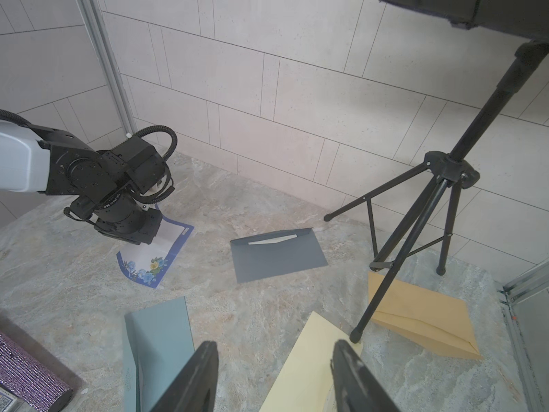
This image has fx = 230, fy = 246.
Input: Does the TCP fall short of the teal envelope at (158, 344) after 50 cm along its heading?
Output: No.
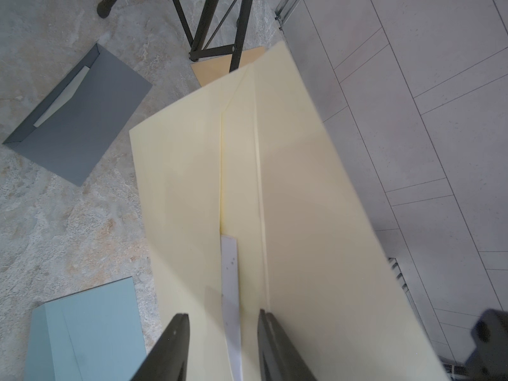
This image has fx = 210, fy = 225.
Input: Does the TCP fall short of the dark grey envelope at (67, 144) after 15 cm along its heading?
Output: Yes.
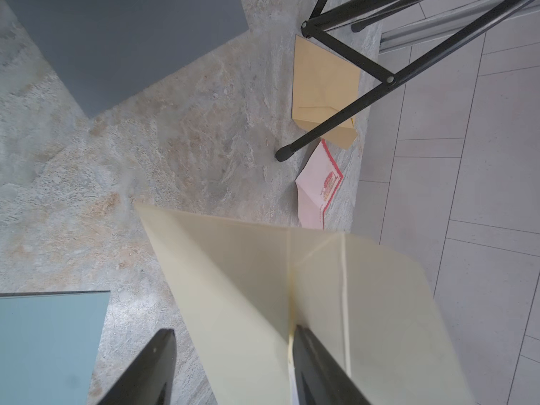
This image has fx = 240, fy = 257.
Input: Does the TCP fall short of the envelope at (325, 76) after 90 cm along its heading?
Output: No.
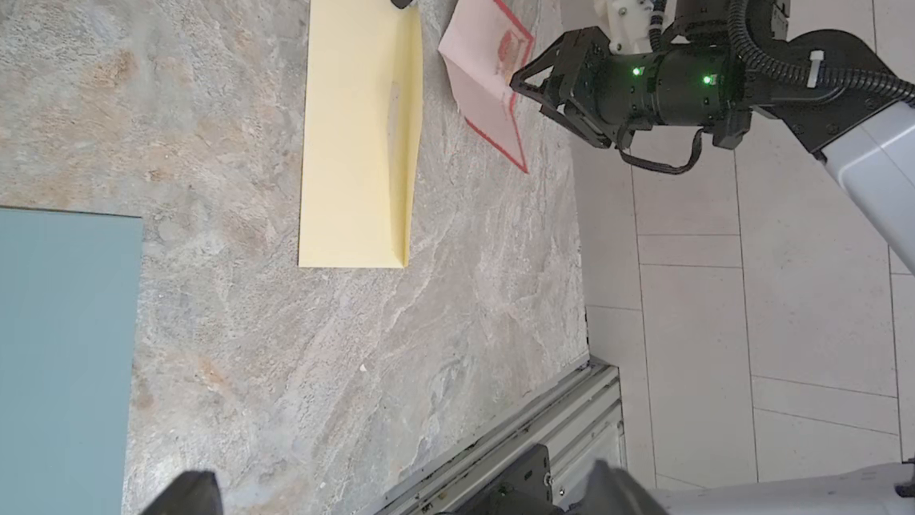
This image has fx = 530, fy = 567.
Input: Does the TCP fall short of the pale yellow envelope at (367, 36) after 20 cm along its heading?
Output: Yes.
